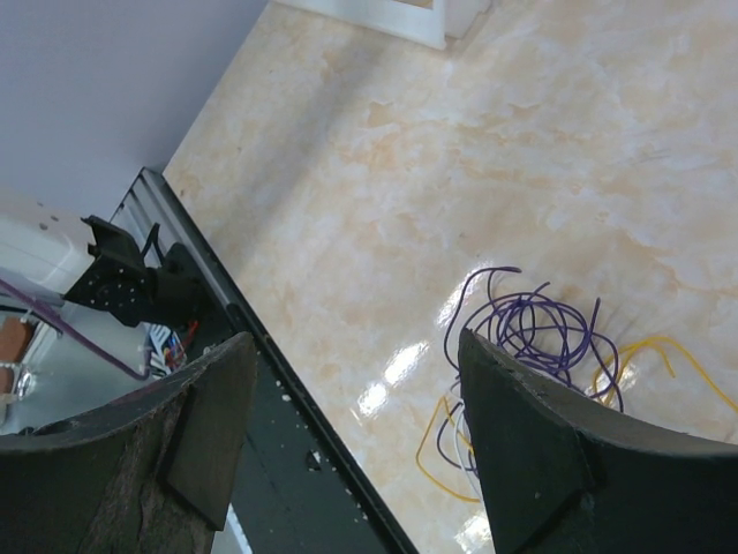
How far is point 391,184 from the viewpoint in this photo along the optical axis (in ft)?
1.39

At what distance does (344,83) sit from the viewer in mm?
497

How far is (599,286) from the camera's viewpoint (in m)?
0.30

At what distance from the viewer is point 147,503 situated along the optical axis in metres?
0.07

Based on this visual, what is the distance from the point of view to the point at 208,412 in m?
0.10

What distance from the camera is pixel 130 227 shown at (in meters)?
0.70

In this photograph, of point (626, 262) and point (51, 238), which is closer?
point (626, 262)

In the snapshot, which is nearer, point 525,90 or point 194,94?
point 525,90

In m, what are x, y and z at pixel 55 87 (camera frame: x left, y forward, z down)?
(0.417, 0.595, -0.258)

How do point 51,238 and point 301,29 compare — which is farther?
point 301,29

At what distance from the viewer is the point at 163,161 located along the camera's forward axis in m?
0.73

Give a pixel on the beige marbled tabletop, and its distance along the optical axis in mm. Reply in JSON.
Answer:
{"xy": [461, 140], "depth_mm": 390}

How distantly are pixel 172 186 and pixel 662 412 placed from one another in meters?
0.65

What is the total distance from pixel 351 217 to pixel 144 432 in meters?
0.38

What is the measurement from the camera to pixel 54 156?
644 mm

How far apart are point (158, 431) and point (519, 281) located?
294 mm

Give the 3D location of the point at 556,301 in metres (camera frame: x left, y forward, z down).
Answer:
(-0.130, 0.311, 0.014)

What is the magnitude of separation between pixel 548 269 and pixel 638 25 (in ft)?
0.63
